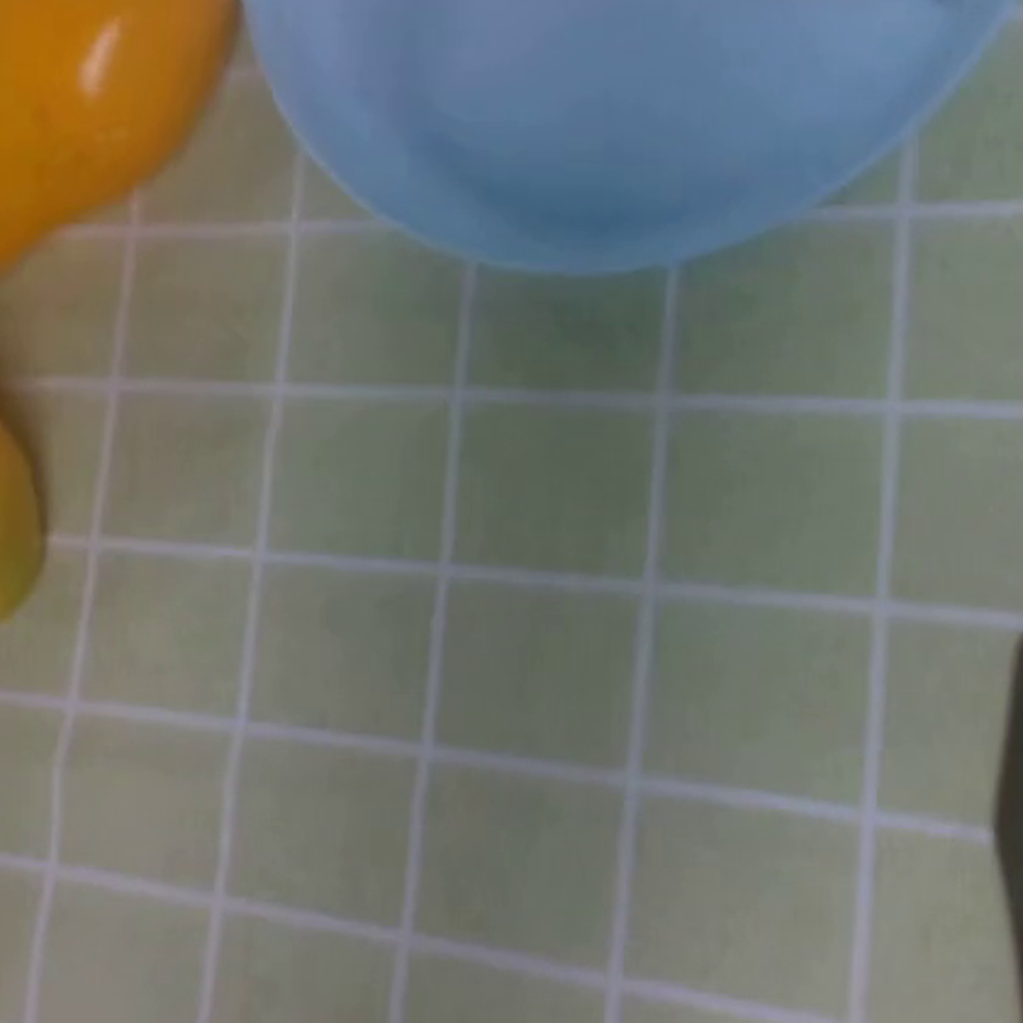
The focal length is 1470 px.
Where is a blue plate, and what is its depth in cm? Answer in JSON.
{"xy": [568, 62], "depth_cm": 33.1}
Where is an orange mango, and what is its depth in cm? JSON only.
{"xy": [54, 62], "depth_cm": 32.7}
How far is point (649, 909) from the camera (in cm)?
30.2
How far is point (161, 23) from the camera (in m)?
0.326
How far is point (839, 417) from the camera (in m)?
0.300
